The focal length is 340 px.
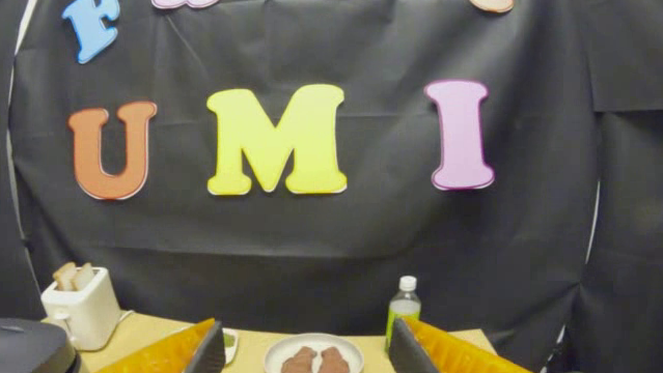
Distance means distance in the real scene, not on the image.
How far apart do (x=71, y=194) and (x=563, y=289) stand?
1.602 m

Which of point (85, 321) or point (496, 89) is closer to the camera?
point (85, 321)

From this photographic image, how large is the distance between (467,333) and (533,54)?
91.7cm

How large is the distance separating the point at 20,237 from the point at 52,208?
0.184 m

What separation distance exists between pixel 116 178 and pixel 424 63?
948 millimetres

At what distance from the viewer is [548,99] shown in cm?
82.1

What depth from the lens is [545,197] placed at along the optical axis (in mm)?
829

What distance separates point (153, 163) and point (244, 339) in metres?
0.589

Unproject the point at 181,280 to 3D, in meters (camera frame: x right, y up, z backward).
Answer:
(-0.426, -0.305, -0.848)

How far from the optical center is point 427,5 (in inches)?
32.49

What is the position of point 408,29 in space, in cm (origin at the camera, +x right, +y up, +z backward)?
(22.7, 50.3, -83.2)

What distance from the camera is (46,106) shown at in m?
0.768

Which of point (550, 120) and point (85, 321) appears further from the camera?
point (550, 120)

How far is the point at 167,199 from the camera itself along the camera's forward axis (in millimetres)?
841

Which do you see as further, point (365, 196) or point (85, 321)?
point (365, 196)

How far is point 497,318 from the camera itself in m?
0.853

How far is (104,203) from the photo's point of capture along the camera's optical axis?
0.820 m

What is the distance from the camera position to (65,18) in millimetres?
733

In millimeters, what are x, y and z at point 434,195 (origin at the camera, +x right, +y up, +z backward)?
(268, -25, -838)

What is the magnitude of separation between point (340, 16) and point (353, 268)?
2.598ft

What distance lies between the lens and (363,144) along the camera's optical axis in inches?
33.32
